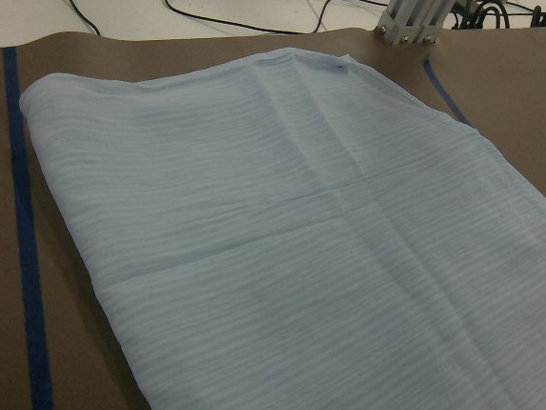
What distance separates the spot at pixel (90, 119) from the camera? -> 12.4 inches
What distance separates the spot at pixel (353, 118) from the camera? -> 16.2 inches
does the spot at pixel (92, 227) sit further than 30 inches away from the lens -> no
